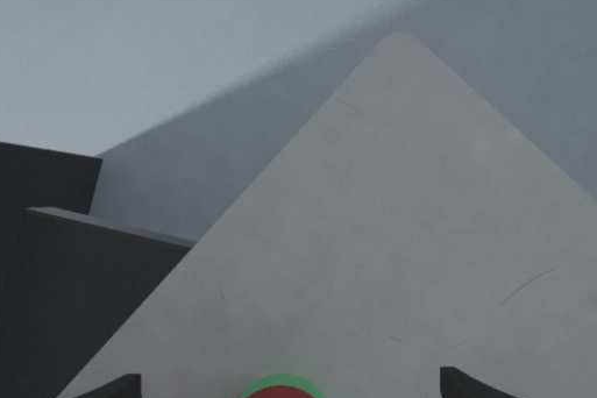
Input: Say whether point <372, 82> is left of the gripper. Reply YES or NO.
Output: NO
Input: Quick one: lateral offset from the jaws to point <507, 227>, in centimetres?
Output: Around 11.3 centimetres to the right.
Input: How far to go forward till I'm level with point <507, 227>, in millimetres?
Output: About 119 millimetres.
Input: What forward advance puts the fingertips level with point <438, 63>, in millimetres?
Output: About 120 millimetres along the axis.
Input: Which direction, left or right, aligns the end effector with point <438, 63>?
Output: The answer is right.
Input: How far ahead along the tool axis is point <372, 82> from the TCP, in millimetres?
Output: 120 millimetres along the approach axis.
